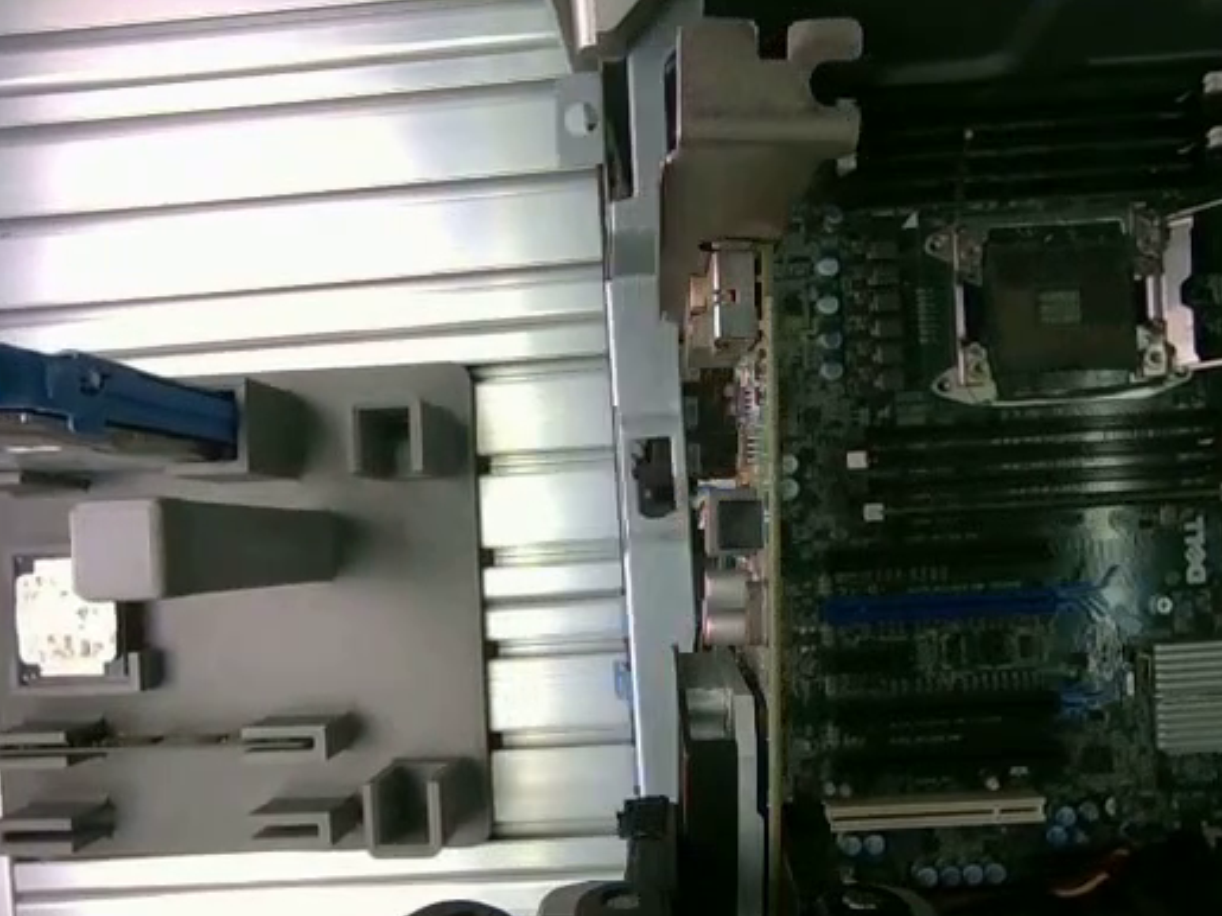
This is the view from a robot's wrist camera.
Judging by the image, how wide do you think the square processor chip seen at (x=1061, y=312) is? 5.8 cm
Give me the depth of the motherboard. 37.0 cm
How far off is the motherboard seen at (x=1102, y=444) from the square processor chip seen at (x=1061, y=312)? 5.5 cm
